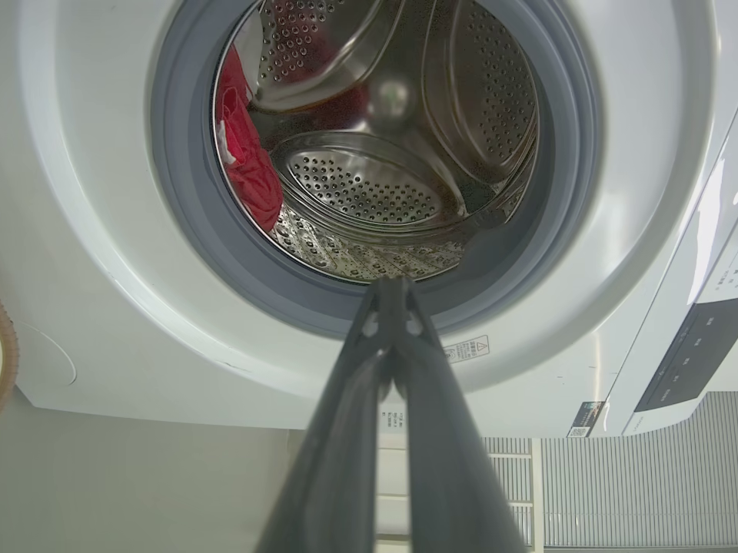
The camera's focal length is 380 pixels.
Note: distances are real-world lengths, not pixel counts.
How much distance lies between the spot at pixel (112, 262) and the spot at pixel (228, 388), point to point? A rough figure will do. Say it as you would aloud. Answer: seventeen centimetres
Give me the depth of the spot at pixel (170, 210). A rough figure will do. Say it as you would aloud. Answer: thirty-four centimetres
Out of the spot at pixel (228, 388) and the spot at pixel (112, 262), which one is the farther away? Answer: the spot at pixel (228, 388)
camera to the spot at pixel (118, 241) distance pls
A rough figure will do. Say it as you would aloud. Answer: thirty-five centimetres
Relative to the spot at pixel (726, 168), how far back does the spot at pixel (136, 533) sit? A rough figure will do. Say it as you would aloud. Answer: forty-nine centimetres
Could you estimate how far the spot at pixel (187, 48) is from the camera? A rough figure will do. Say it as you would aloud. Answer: twenty-six centimetres
